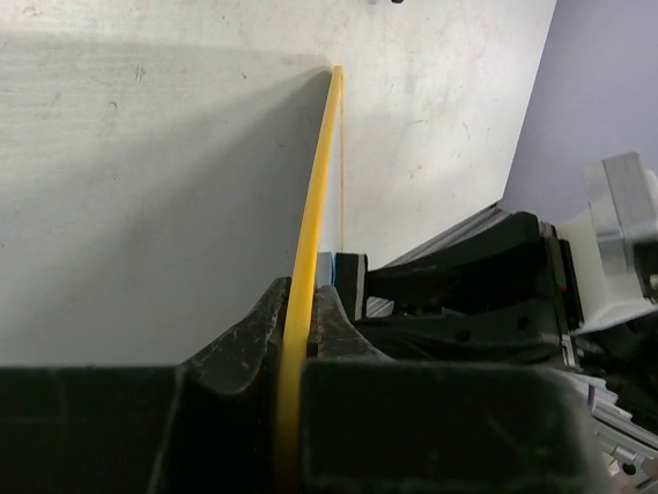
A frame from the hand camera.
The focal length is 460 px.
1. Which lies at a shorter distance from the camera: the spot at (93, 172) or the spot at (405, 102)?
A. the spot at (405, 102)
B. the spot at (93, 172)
B
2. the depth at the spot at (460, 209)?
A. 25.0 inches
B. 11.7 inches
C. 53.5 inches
A
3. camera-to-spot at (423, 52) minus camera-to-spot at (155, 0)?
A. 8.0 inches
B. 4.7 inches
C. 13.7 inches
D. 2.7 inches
A
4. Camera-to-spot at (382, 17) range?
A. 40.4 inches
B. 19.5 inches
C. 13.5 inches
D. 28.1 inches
C
